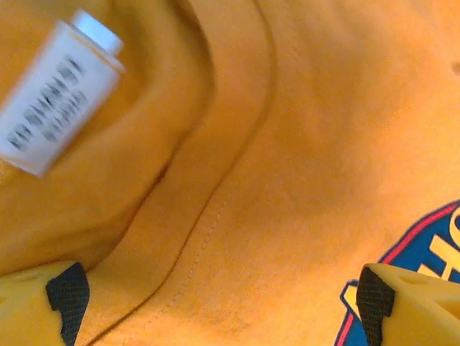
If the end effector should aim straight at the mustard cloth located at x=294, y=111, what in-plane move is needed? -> 25 millimeters to the right and 39 millimeters up in the gripper frame.
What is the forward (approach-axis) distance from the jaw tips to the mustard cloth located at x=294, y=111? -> Around 35 millimeters forward.
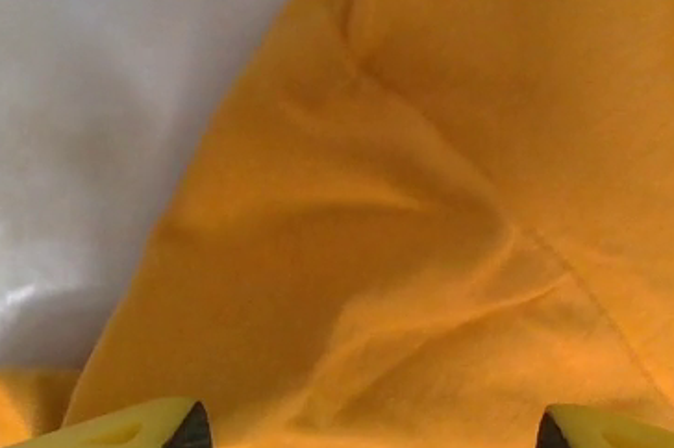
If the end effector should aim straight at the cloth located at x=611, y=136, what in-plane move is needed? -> 41 millimeters to the right and 22 millimeters up in the gripper frame.
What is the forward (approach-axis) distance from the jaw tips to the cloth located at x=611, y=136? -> Around 47 millimeters forward.
